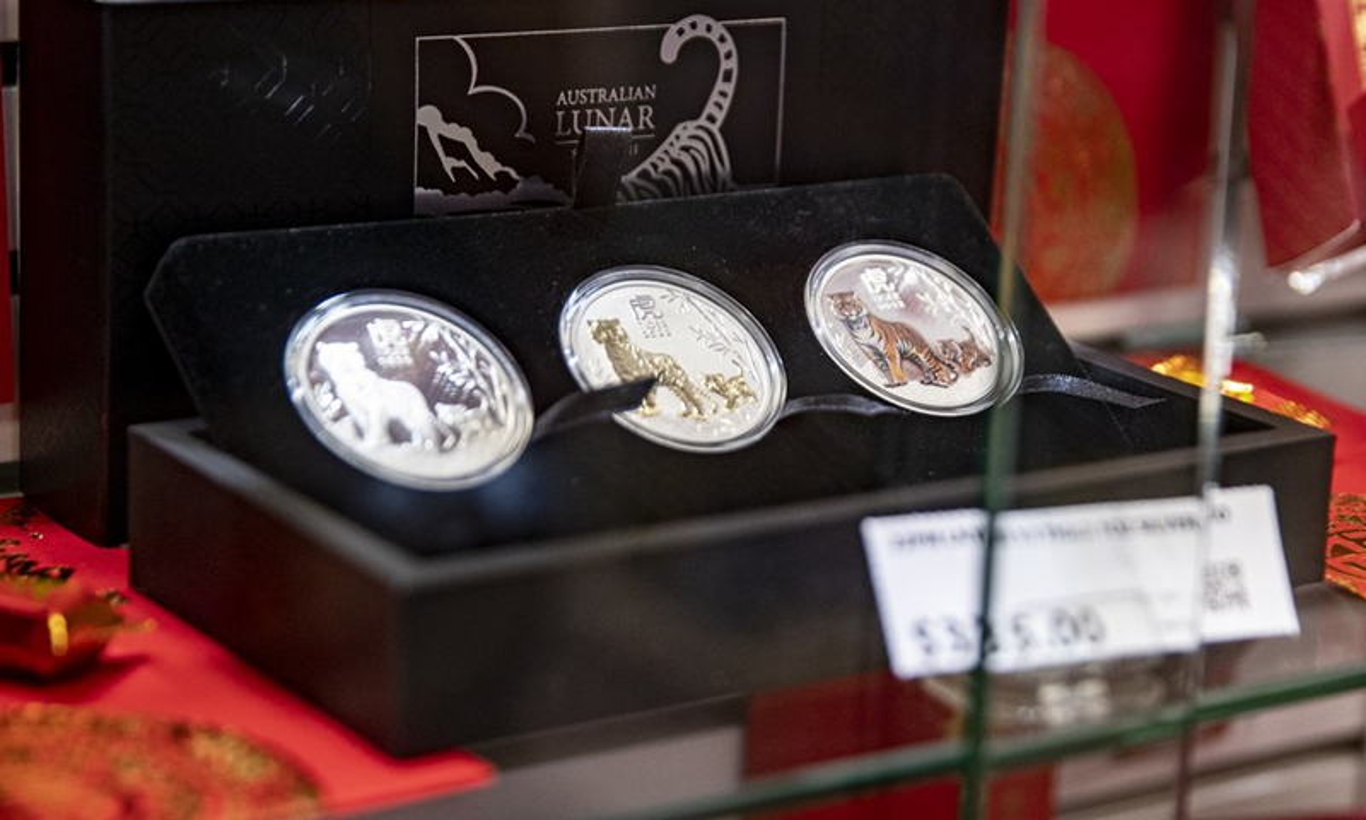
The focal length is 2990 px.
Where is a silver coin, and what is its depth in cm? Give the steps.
Position in the image: (408, 390)
Endpoints: (289, 337), (525, 443)
Apparent span = √((525 - 289)² + (443 - 337)²) = 259 px
Physical span ≈ 4.3 cm
Depth = focal length · physical span / apparent span = 2990 · 4.3 / 259 = 49.6 cm
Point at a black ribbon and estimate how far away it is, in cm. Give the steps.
Position in the image: (1085, 390)
Endpoints: (1023, 380), (1165, 400)
Apparent span = √((1165 - 1023)² + (400 - 380)²) = 143 px
Physical span ≈ 2.5 cm
Depth = focal length · physical span / apparent span = 2990 · 2.5 / 143 = 52.3 cm
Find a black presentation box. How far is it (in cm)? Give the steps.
Position in the image: (601, 494)
Endpoints: (132, 511), (1327, 434)
Apparent span = √((1327 - 132)² + (511 - 434)²) = 1197 px
Physical span ≈ 19.1 cm
Depth = focal length · physical span / apparent span = 2990 · 19.1 / 1197 = 47.7 cm
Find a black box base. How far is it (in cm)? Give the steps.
Position in the image: (600, 585)
Endpoints: (147, 593), (1325, 516)
Apparent span = √((1325 - 147)² + (593 - 516)²) = 1181 px
Physical span ≈ 17.7 cm
Depth = focal length · physical span / apparent span = 2990 · 17.7 / 1181 = 44.8 cm
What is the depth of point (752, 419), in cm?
51.4
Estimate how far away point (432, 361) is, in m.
0.510
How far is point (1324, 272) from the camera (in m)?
0.591
